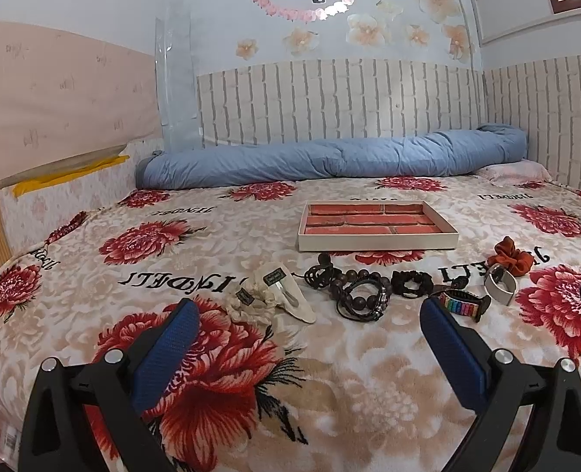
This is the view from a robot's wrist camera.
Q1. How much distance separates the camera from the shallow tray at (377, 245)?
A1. Around 497 millimetres.

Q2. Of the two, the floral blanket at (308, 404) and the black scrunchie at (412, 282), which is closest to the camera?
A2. I'd say the floral blanket.

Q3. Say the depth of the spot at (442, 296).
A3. Somewhere near 314 millimetres.

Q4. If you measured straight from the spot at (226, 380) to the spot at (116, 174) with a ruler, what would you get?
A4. Roughly 1166 millimetres in a straight line.

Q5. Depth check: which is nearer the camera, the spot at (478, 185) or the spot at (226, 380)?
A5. The nearer one is the spot at (226, 380).

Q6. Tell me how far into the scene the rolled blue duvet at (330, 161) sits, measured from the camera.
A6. I'd estimate 1106 millimetres.

